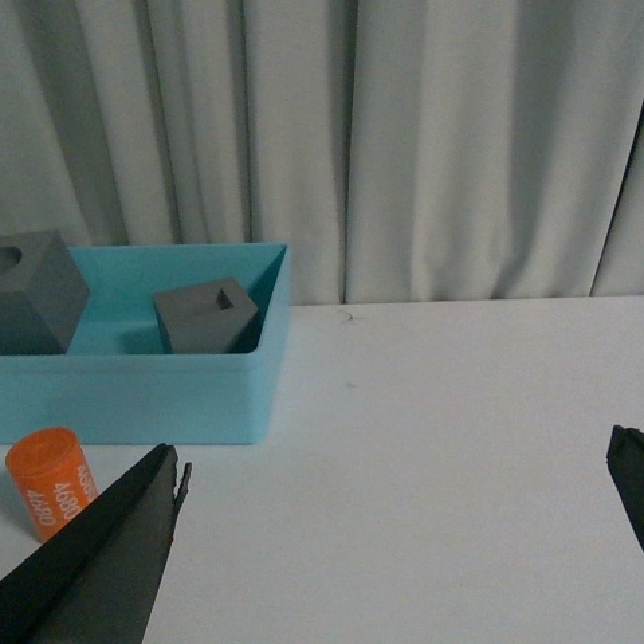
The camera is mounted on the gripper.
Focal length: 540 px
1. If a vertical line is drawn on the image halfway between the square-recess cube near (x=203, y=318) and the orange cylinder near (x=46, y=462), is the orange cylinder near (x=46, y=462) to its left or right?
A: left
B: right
A
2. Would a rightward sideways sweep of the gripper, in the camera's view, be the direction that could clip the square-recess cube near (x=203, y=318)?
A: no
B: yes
A
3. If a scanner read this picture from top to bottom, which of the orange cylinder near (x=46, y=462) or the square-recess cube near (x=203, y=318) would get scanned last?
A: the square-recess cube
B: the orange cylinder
B
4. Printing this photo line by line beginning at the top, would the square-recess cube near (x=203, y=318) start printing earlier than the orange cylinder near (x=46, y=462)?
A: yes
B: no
A
